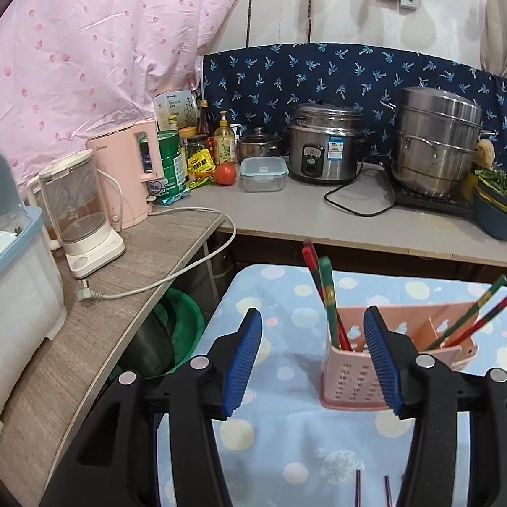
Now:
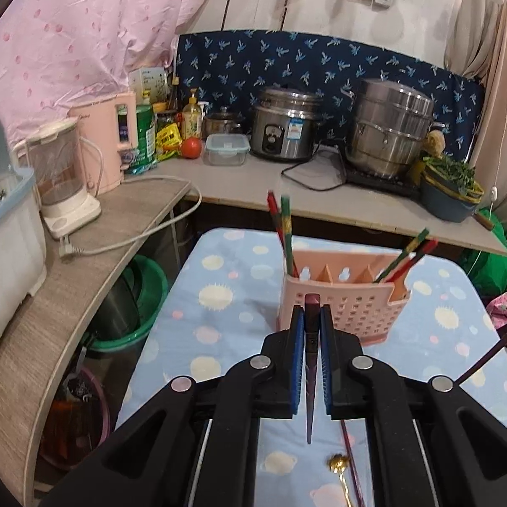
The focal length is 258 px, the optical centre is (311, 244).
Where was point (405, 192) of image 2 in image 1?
[458, 211]
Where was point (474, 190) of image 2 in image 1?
out of view
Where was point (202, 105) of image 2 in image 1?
[235, 127]
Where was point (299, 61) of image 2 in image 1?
[332, 73]
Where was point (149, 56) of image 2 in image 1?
[173, 80]
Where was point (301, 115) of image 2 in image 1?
[341, 132]
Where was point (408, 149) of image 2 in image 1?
[459, 163]
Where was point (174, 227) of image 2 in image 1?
[209, 261]
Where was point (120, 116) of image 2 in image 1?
[142, 144]
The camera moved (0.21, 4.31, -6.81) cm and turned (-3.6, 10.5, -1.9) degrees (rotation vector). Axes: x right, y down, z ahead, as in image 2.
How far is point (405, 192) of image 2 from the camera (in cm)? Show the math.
Same point in image 1: (458, 211)
Lens distortion: too large to triangulate
Estimated depth ≈ 84.9 cm
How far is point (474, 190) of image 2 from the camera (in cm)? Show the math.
Same point in image 1: out of view, so can't triangulate
Estimated depth ≈ 71.4 cm
